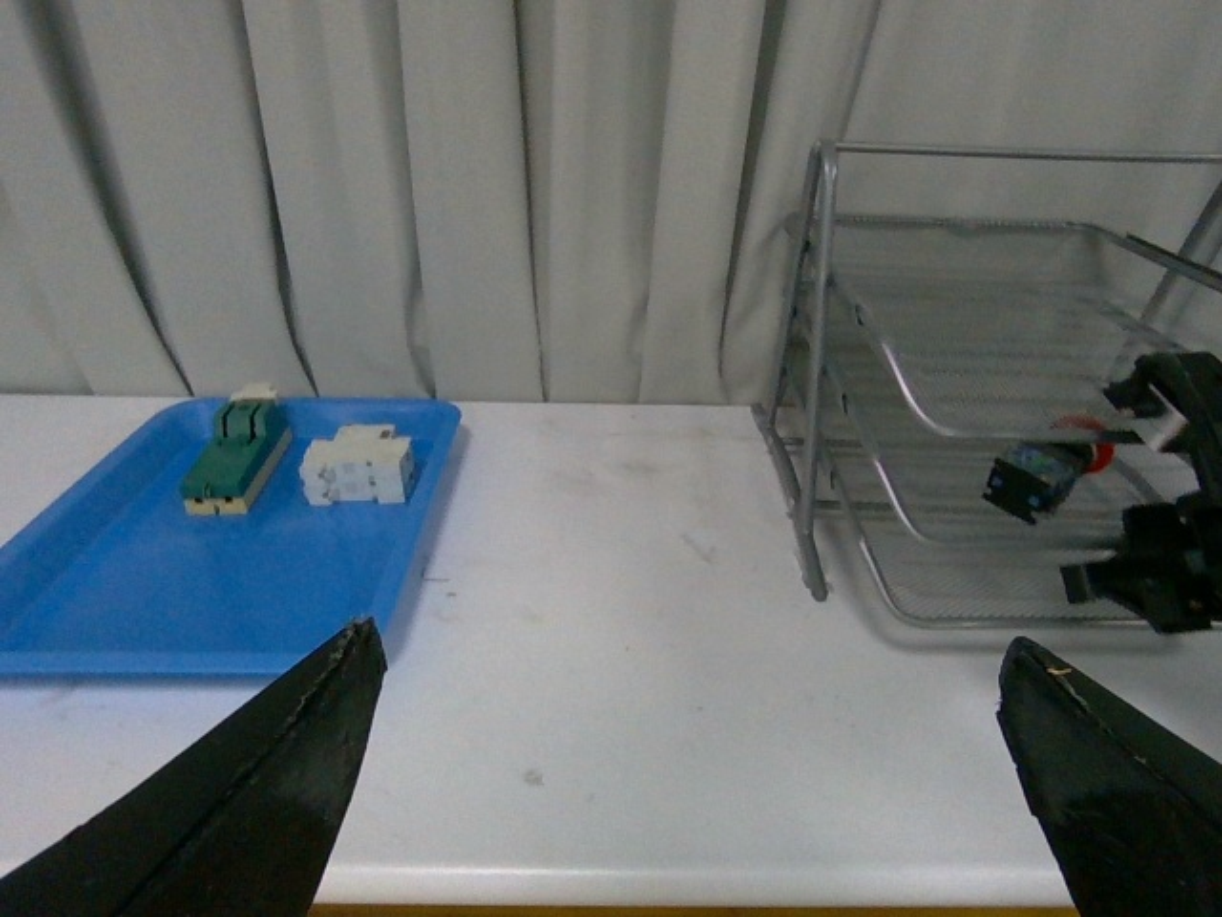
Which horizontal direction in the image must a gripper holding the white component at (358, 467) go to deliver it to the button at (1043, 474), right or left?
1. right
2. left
1
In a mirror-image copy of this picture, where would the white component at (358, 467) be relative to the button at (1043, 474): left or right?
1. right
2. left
1
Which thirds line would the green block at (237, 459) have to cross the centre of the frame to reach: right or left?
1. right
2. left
1
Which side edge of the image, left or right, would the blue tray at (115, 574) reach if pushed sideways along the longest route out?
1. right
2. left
1
